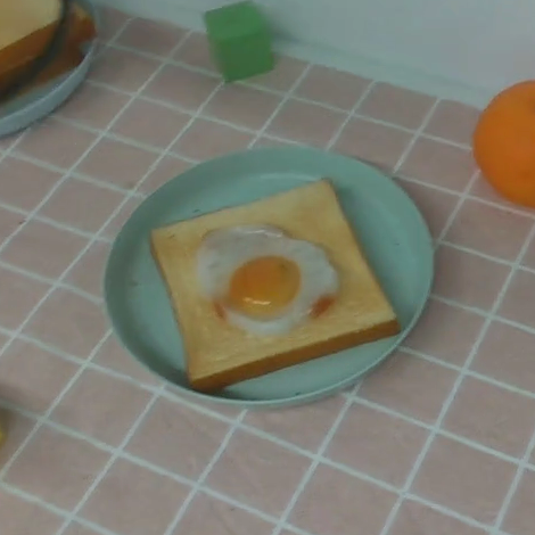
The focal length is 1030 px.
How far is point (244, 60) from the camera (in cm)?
71.1
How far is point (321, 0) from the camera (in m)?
0.70
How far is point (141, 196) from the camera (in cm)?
66.1
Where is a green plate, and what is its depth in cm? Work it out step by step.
Position in the image: (263, 171)
Endpoints: (105, 277), (433, 277)
Size in pixels = 433 − 105 = 328 px
Real size ≈ 19.0 cm
Distance = focal length × real size / size in pixels = 1030 × 19.0 / 328 = 59.7 cm
